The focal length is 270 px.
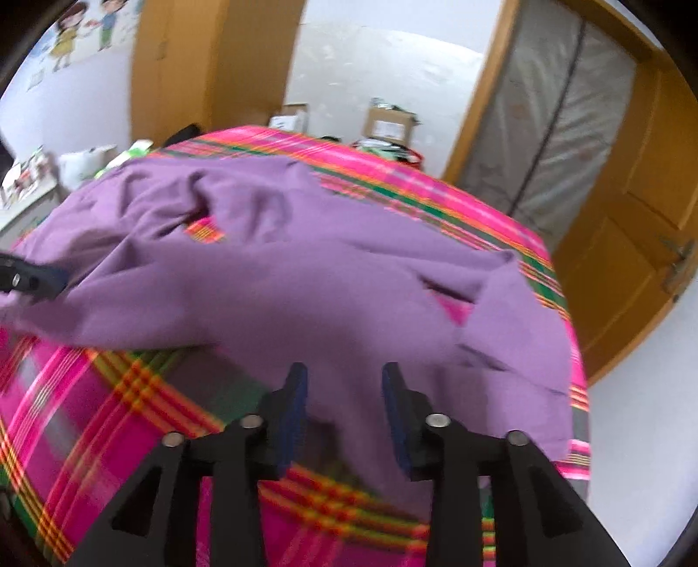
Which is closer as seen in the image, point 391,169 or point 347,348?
point 347,348

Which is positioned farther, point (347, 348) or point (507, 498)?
point (347, 348)

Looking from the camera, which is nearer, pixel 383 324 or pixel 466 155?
pixel 383 324

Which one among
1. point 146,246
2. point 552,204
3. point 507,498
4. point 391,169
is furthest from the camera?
point 552,204

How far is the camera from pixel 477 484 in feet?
0.162

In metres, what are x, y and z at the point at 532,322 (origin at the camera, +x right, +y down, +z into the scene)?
(0.149, 0.018, 0.182)

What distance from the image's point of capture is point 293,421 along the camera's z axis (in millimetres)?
85

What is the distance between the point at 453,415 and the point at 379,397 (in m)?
0.048

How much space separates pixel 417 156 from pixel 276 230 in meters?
1.106

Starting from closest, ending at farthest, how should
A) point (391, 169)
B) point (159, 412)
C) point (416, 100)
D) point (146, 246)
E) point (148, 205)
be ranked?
point (159, 412)
point (146, 246)
point (148, 205)
point (391, 169)
point (416, 100)

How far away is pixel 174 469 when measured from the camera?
1.98 inches

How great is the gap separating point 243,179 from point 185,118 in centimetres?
112.1

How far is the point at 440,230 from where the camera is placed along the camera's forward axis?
1.110 ft

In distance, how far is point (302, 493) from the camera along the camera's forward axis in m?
0.112

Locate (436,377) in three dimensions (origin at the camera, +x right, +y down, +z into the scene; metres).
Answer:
(0.059, 0.051, 0.167)

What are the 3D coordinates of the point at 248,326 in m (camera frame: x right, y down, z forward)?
(-0.060, 0.016, 0.153)

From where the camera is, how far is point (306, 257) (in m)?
0.181

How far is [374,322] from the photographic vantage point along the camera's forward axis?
17.4cm

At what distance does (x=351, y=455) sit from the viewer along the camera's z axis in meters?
0.130

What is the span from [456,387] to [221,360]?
0.494 ft

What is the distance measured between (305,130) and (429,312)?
4.713 feet

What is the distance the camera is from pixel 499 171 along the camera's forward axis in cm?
121.8

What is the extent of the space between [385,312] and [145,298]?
0.160 meters
